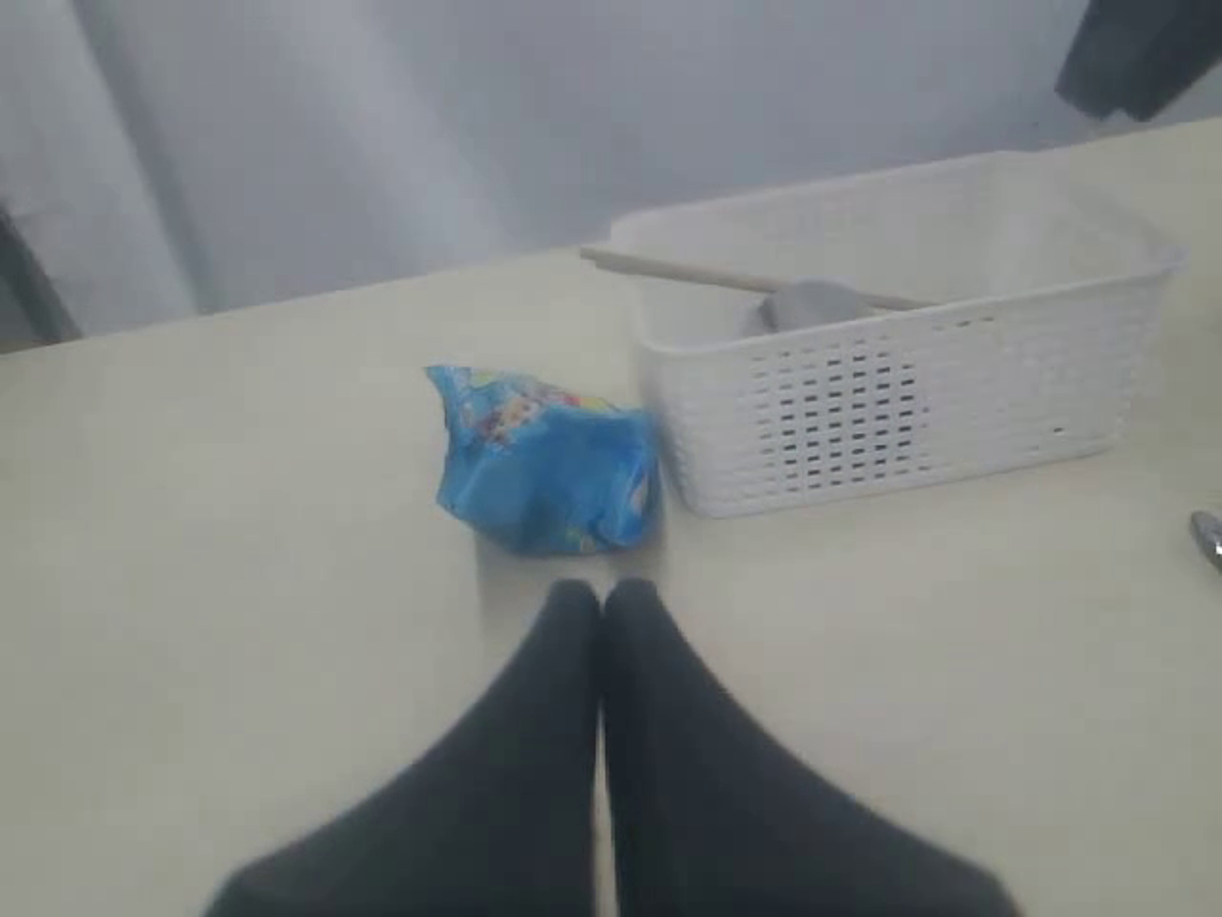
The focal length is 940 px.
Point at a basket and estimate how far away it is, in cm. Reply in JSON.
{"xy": [917, 392], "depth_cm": 39.1}
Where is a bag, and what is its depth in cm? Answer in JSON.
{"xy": [548, 463], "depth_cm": 37.1}
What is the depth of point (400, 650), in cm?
38.6
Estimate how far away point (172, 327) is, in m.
0.70
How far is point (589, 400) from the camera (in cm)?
39.6
